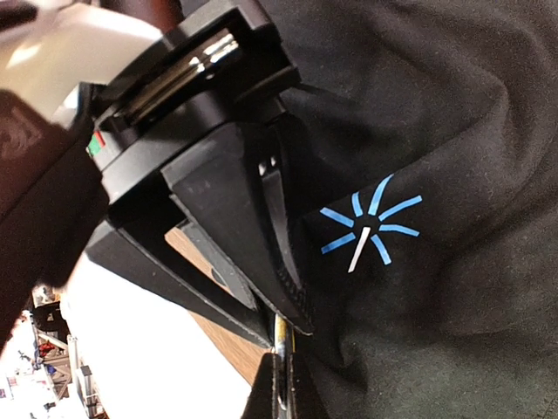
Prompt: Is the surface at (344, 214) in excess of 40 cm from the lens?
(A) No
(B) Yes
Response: (A)

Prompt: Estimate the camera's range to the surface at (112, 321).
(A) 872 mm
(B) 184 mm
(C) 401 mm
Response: (C)

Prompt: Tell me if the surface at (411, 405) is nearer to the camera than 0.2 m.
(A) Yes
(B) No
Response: (A)

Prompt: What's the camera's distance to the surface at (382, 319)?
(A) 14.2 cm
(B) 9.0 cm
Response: (A)

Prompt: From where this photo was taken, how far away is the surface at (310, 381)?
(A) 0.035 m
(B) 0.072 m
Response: (B)

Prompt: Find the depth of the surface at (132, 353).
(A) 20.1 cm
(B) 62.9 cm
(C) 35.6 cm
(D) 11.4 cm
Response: (C)

